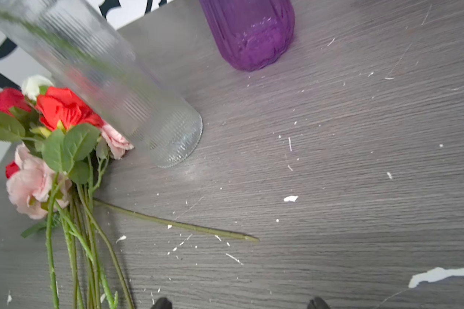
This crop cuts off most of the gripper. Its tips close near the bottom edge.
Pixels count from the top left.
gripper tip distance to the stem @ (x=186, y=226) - 180 millimeters
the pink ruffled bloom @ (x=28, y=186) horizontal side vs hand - left
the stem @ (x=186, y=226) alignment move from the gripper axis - left by 56 millimeters, down by 85 millimeters
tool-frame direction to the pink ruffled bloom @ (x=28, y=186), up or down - down
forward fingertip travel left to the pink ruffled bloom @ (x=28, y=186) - 211 millimeters
